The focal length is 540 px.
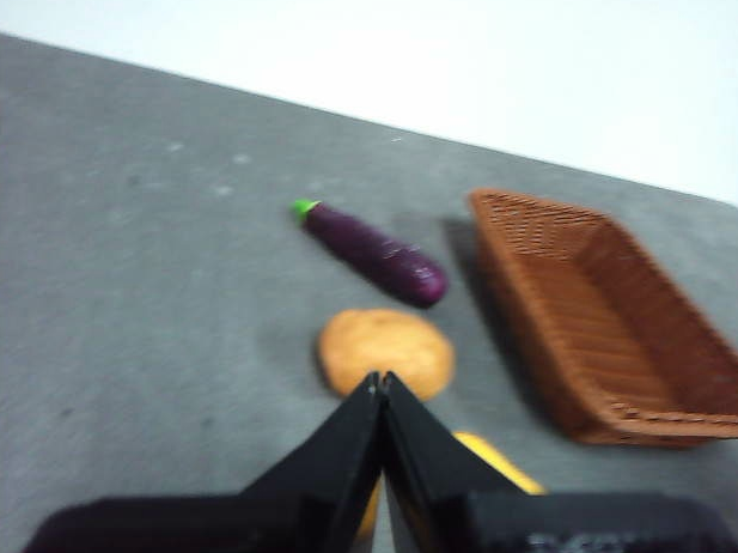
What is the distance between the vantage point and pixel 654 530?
52 mm

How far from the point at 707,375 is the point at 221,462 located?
397 millimetres

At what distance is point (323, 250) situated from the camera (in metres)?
0.498

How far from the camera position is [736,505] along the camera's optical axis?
0.399 meters

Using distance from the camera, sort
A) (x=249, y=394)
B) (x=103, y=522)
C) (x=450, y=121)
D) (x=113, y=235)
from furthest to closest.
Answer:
(x=450, y=121), (x=113, y=235), (x=249, y=394), (x=103, y=522)

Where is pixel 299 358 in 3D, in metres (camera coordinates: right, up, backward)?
(-0.049, -0.057, -0.381)

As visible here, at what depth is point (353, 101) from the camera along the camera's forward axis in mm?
773

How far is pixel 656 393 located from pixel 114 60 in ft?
2.308

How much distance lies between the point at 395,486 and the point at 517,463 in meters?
0.296

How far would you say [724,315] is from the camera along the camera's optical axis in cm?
65.1

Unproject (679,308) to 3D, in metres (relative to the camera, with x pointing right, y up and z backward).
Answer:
(0.287, -0.029, -0.498)

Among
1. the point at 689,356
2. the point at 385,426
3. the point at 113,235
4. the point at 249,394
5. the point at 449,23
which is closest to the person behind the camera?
the point at 385,426

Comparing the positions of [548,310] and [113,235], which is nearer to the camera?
[113,235]

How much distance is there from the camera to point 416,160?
733 mm

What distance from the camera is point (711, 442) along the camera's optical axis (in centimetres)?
44.9

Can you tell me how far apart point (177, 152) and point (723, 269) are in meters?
0.737

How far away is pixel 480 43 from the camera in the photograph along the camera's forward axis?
2.451 feet

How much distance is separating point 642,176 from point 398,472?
101.6 cm

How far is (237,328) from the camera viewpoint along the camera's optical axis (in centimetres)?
38.5

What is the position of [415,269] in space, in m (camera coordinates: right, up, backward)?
(0.039, 0.005, -0.452)

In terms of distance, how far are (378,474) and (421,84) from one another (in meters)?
0.732

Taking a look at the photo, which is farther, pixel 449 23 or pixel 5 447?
pixel 449 23
